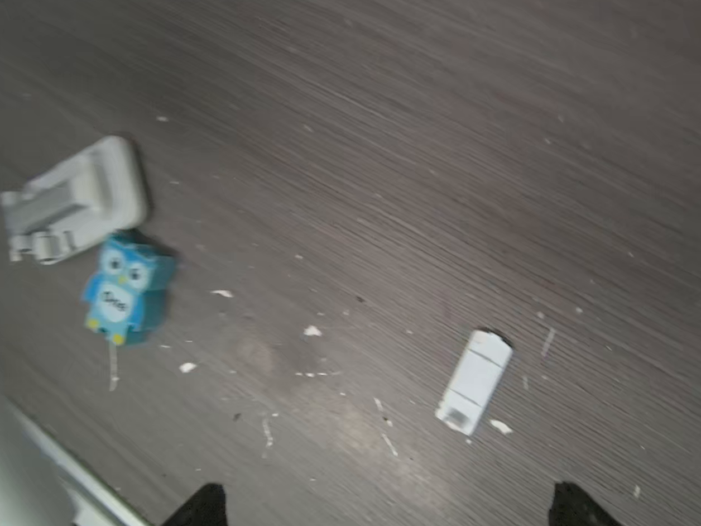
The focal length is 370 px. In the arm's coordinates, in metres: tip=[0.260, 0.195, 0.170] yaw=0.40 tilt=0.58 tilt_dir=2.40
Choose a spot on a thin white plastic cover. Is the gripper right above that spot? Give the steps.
Thin white plastic cover: pixel (488, 352)
Where the gripper would land: (448, 385)
Offset right in the image ~ 0.024 m
Offset up in the image ~ 0.020 m
Image right, in the arm's axes = (cos(yaw), sin(yaw)) = (cos(0.40), sin(0.40)) = (0.921, 0.389)
Image up, in the arm's axes = (-sin(yaw), cos(yaw)) = (-0.389, 0.921)
Move = offset right * image right + offset up * image up = 0.024 * (0.921, 0.389) + 0.020 * (-0.389, 0.921) = (0.014, 0.028) m
Target = tip + move = (0.260, 0.195) + (0.014, 0.028) = (0.274, 0.223) m
Length of the move = sqrt(0.014**2 + 0.028**2) = 0.031 m
Lined up (within 0.02 m)? 0.031 >= 0.02, so no
